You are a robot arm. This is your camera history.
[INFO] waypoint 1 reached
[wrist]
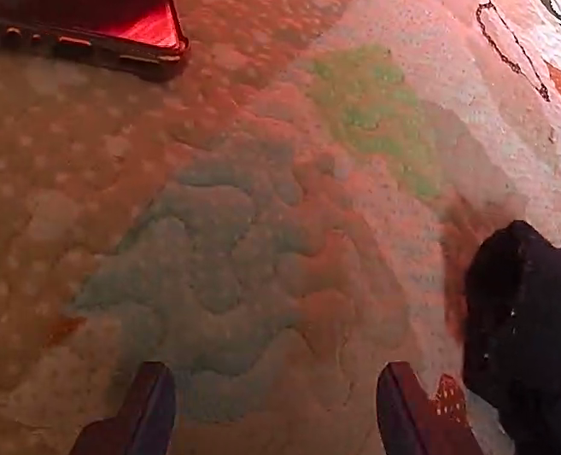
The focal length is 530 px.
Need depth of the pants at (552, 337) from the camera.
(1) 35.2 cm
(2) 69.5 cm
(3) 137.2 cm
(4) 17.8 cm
4
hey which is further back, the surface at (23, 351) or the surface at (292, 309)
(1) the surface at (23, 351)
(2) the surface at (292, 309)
2
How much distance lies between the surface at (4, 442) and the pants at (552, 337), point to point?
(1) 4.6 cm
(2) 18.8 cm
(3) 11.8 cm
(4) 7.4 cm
2
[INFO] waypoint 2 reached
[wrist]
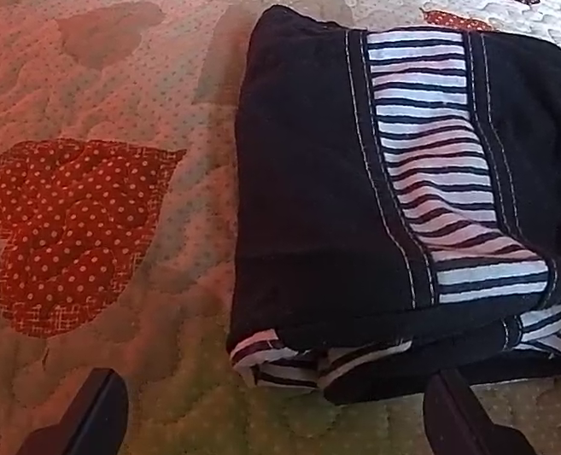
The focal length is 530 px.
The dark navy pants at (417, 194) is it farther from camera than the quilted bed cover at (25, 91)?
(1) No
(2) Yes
1
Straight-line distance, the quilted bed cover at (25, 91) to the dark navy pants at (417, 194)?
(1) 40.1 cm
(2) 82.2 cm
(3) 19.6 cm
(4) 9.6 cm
3
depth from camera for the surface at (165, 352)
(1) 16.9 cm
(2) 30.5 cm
1
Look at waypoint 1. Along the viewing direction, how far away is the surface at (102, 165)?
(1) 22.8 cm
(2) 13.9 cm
2
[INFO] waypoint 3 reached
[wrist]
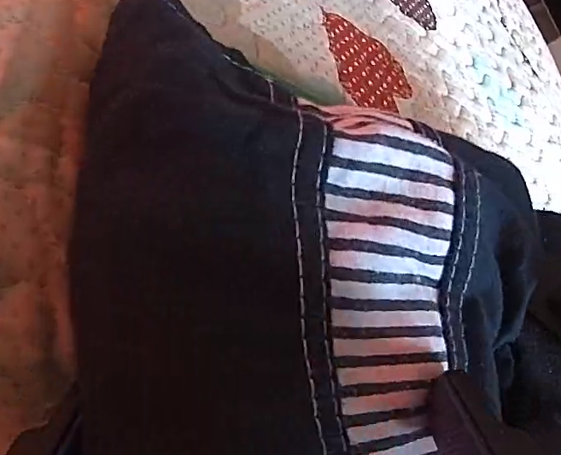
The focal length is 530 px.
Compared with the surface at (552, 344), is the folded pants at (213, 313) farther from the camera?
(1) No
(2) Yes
1
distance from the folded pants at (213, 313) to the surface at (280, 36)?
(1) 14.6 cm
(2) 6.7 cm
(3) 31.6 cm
1
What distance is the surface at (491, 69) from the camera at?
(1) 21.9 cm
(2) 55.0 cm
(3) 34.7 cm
3
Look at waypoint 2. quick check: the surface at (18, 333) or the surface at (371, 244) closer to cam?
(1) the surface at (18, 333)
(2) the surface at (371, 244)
2
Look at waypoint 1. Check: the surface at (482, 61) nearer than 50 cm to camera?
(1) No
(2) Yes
2
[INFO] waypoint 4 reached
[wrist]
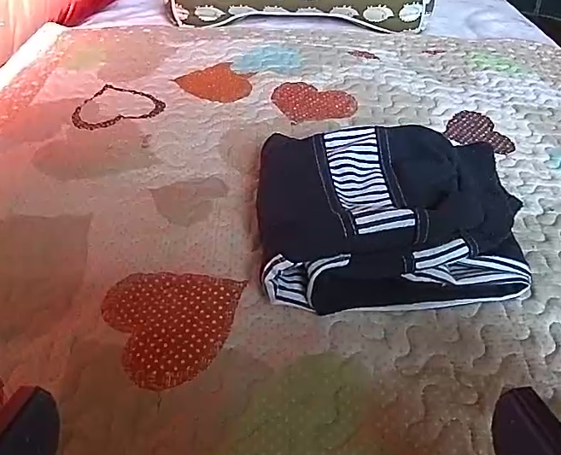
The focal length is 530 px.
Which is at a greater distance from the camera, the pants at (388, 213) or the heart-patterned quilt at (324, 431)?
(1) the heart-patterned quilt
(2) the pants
2
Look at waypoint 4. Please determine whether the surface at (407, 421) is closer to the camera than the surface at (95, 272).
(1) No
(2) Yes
2
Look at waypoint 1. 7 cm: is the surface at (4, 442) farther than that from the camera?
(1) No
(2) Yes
2
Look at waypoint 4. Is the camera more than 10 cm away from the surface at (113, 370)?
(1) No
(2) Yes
2
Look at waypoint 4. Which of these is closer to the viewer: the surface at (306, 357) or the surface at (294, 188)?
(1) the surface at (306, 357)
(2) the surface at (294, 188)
1
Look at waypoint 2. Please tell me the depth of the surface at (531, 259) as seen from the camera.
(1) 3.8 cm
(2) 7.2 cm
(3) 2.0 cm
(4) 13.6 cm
4
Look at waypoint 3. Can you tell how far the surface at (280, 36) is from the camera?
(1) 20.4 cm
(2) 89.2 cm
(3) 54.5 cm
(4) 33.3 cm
1
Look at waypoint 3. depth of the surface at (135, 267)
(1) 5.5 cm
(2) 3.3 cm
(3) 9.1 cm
3
